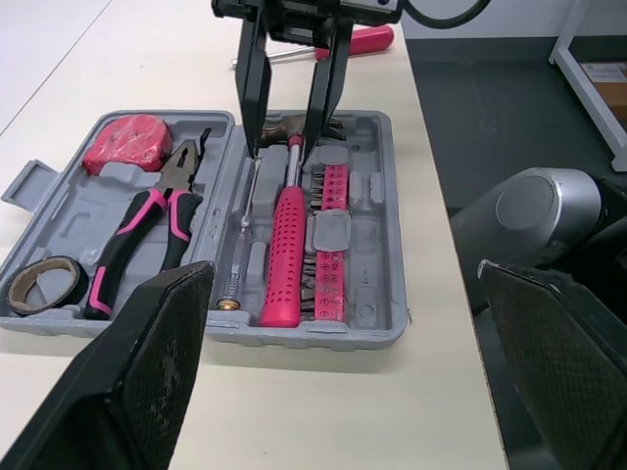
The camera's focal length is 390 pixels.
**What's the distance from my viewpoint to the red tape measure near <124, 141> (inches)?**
12.2 in

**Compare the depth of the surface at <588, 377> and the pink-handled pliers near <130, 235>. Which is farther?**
the pink-handled pliers near <130, 235>

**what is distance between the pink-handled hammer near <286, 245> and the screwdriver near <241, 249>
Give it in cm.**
3.2 cm

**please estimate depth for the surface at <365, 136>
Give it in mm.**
319 mm

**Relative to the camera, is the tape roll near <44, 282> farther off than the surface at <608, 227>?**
no

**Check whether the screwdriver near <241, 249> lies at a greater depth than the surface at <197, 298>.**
yes

